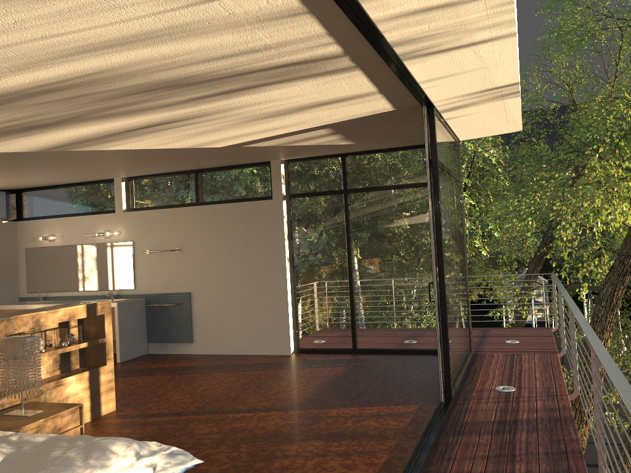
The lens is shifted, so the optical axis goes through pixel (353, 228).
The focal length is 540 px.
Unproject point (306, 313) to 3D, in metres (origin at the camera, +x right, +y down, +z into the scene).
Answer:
(-0.60, 1.08, 6.91)

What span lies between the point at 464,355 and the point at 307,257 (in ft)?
7.74

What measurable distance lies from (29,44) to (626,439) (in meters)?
14.7

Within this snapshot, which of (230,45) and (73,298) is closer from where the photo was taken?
(230,45)

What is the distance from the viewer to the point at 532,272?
611 inches

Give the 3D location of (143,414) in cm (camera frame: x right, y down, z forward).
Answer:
(-179, 159, 465)

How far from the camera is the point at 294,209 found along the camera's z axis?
274 inches

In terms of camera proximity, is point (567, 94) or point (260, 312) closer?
point (260, 312)

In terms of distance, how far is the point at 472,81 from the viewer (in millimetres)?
4263

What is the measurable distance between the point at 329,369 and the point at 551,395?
2375 millimetres

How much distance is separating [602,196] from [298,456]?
517 centimetres

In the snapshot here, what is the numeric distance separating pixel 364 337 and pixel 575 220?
305 centimetres

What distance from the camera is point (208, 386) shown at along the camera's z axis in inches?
216

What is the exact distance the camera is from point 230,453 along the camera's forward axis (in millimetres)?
3650

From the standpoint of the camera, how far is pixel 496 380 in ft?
16.7

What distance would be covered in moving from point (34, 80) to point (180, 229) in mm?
4797

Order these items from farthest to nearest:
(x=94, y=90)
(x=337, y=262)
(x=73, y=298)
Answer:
(x=73, y=298) → (x=337, y=262) → (x=94, y=90)

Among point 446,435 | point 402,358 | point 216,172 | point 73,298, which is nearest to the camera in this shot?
point 446,435

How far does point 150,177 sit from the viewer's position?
25.0ft

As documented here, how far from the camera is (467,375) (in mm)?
5323

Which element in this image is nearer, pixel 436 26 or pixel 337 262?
pixel 436 26

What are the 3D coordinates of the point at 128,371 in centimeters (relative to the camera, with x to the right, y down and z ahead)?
(-265, 169, 642)

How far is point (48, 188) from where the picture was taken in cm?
817
